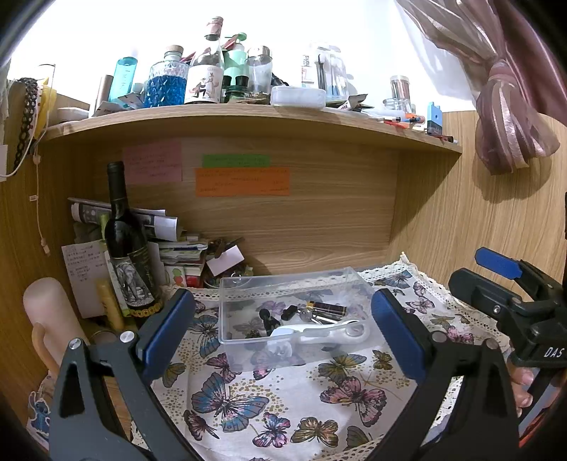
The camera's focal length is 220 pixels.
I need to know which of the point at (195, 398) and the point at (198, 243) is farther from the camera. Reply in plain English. Out of the point at (195, 398) and the point at (198, 243), the one further from the camera is the point at (198, 243).
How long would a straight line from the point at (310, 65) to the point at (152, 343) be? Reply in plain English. distance from the point at (310, 65) to the point at (152, 343) is roughly 508 mm
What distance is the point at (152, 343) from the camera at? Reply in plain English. In camera coordinates, the point at (152, 343) has a depth of 63 mm.
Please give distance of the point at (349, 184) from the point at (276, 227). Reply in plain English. The distance of the point at (349, 184) from the point at (276, 227) is about 208 mm.
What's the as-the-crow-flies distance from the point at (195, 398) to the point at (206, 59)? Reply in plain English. The segment joining the point at (195, 398) and the point at (206, 59) has a length of 448 mm.
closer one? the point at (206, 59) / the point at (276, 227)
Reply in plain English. Of the point at (206, 59) and the point at (276, 227), the one in front from the camera's view is the point at (206, 59).
